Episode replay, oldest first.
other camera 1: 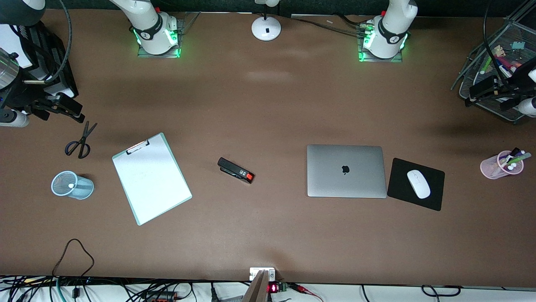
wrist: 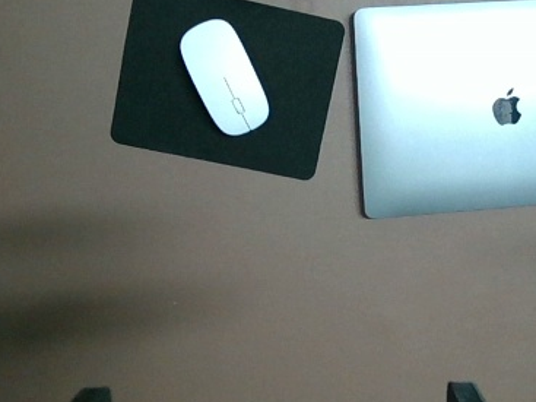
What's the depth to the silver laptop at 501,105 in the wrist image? 55.5 centimetres
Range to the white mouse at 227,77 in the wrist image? 54.2 centimetres
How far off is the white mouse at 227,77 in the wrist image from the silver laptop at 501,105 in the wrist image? 27.8 centimetres
